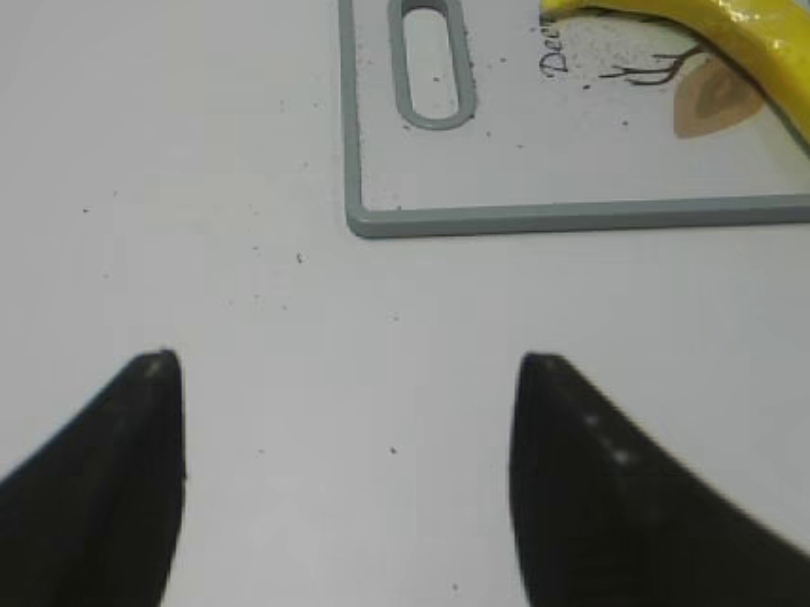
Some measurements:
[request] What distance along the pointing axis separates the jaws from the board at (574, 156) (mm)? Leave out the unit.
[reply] 309
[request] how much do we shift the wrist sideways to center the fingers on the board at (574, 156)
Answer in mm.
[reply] 109 right
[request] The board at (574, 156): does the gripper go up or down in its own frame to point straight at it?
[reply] down
